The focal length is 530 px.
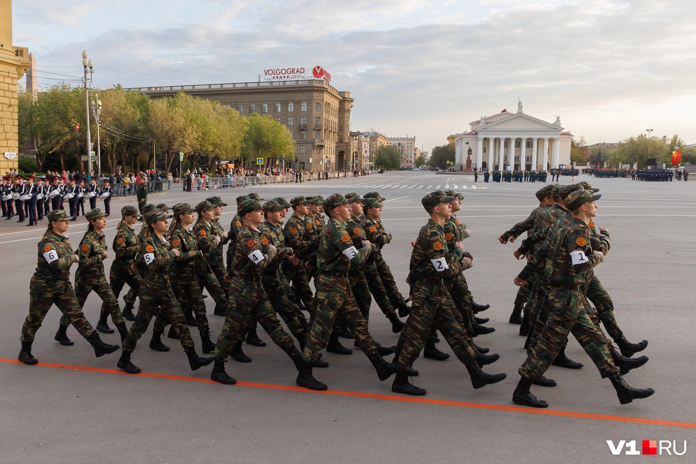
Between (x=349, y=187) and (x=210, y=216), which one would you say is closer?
(x=210, y=216)

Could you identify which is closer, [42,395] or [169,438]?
[169,438]

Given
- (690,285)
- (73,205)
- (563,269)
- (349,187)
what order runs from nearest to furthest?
(563,269), (690,285), (73,205), (349,187)

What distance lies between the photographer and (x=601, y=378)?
5.72 m

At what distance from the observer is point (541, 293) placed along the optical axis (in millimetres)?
6418

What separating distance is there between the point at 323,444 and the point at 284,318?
1.94m

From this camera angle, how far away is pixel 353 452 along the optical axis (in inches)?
167

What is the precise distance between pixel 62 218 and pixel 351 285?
349 cm

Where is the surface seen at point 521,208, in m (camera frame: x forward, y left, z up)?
(26.73, -8.66, 1.19)

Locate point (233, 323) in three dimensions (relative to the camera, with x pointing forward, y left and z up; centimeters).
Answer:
(550, 117, -94)

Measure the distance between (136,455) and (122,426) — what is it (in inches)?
22.6

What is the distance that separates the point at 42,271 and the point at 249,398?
2.92 m

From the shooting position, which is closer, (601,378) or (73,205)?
(601,378)

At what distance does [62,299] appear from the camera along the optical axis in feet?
20.2

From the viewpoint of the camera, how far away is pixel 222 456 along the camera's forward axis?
420cm

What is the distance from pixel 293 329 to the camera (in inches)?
235

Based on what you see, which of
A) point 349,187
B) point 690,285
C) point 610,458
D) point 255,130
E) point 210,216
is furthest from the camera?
point 255,130

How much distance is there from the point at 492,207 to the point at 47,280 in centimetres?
2390

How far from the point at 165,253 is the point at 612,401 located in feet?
15.9

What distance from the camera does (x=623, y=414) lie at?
4.88m

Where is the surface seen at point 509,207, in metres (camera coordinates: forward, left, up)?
(27.34, -8.26, 1.27)

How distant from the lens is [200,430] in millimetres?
4629

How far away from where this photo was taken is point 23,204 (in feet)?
69.7
